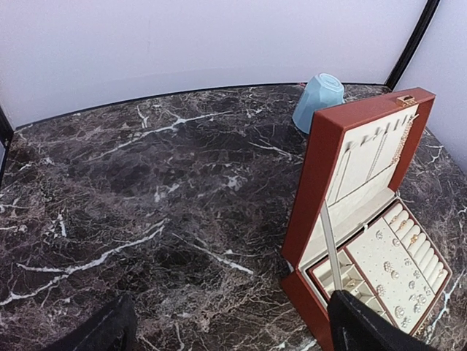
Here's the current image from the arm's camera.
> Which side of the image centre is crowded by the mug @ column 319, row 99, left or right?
right
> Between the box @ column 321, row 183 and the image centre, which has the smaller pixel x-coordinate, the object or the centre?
the centre
